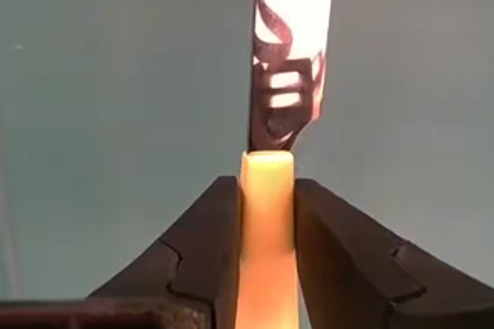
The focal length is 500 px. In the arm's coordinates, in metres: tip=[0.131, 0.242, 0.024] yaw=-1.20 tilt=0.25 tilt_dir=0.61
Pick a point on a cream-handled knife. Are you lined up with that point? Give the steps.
Cream-handled knife: at (266, 213)
Going straight down, the gripper lands at: (267, 198)
Offset right in the image: about 0.000 m
Offset up in the image: about 0.000 m
Image right, in the arm's axes = (cos(yaw), sin(yaw)) = (cos(-1.20), sin(-1.20)) = (0.362, -0.932)
Image up, in the arm's axes = (-sin(yaw), cos(yaw)) = (0.932, 0.362)
Move = offset right * image right + offset up * image up = 0.000 * (0.362, -0.932) + 0.000 * (0.932, 0.362) = (0.000, 0.000) m
New position = tip + move = (0.131, 0.242) + (0.000, 0.000) = (0.131, 0.242) m
Length of the move = sqrt(0.000^2 + 0.000^2) = 0.000 m
Lined up (within 0.02 m)? 0.000 < 0.02, so yes
